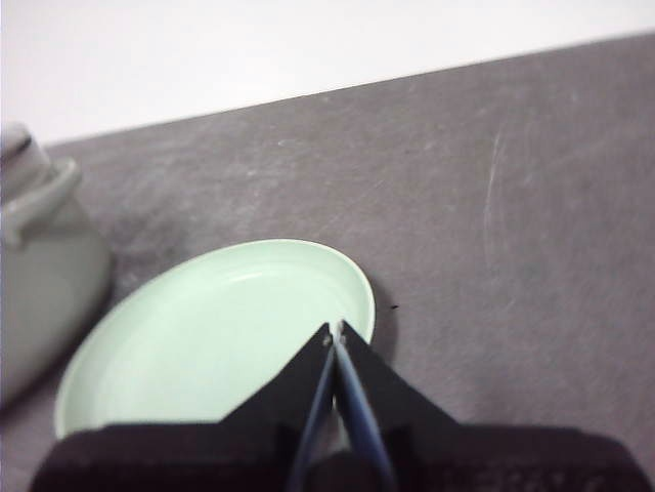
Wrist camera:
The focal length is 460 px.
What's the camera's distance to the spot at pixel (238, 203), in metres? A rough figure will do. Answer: 0.50 m.
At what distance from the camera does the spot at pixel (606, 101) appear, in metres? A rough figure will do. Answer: 0.49 m.
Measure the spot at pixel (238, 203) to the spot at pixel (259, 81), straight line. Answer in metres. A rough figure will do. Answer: 0.36 m.
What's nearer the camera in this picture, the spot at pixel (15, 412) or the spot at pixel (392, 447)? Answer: The spot at pixel (392, 447).
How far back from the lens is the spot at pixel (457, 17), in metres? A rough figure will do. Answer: 0.69 m.
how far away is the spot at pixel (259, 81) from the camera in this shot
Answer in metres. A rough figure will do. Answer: 0.78 m.
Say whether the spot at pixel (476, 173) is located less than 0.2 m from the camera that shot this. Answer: No.
